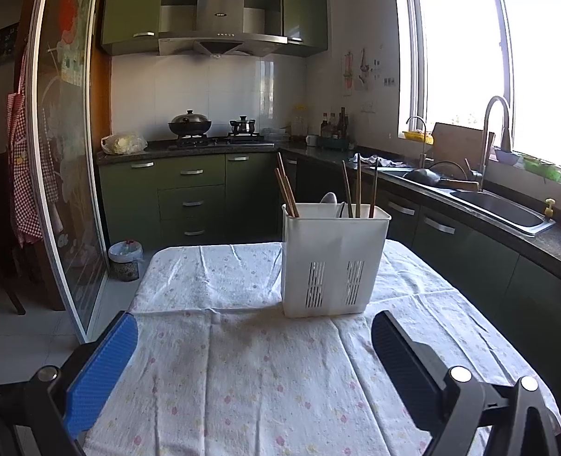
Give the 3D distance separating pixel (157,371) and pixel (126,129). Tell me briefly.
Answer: Looks like 2257 mm.
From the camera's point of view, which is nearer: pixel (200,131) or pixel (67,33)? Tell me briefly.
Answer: Pixel (67,33) is nearer.
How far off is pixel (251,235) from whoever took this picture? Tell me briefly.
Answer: 2161 mm or so.
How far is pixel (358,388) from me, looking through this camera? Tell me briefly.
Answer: Somewhere near 285 mm.
